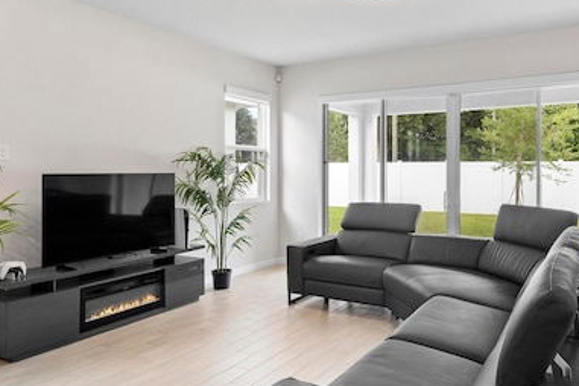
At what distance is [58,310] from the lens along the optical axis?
3585 millimetres

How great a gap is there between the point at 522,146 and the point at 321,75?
8.81 ft

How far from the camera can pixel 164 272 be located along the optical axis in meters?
4.39

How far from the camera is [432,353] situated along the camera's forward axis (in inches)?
84.6

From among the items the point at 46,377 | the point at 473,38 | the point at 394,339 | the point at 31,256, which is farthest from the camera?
the point at 473,38

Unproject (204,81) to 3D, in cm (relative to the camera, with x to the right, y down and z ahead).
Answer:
(-94, -127, 528)

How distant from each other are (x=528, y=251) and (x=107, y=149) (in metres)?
3.73

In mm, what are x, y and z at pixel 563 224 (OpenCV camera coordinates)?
(2117, 242, 3320)

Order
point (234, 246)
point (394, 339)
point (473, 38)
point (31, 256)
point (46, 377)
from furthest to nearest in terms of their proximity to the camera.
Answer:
1. point (234, 246)
2. point (473, 38)
3. point (31, 256)
4. point (46, 377)
5. point (394, 339)

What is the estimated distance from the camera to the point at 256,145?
6.21 metres

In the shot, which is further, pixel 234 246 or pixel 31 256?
pixel 234 246

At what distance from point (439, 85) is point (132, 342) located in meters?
3.96

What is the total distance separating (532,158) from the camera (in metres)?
4.58

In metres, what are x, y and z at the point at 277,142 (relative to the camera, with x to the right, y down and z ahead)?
(-0.14, -0.72, 6.40)

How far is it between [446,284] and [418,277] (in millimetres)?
305

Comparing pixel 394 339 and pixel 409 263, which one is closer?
pixel 394 339

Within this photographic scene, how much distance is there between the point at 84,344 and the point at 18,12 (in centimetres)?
256

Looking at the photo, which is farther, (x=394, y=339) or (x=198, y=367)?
(x=198, y=367)

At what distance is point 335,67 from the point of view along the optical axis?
586 centimetres

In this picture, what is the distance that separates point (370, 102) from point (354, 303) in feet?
8.70

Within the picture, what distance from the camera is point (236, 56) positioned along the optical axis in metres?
5.67

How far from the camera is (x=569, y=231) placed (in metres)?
2.24

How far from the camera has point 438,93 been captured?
16.6 feet
